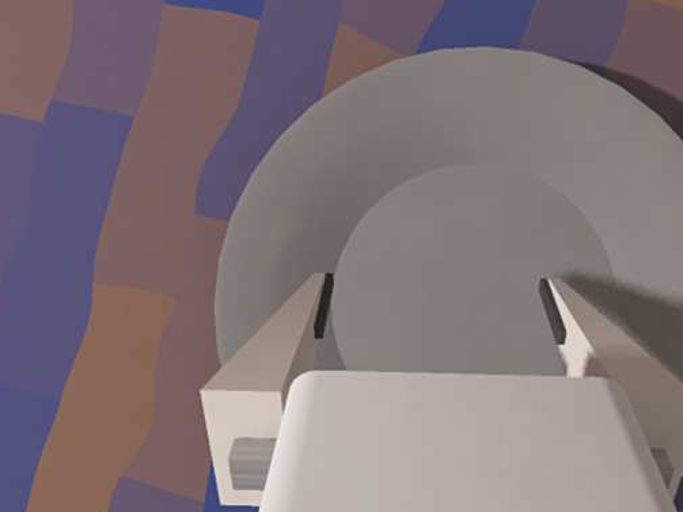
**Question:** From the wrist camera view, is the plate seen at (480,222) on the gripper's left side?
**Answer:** No.

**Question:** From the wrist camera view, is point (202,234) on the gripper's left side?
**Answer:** Yes.

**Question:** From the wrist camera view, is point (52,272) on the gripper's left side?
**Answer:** Yes.

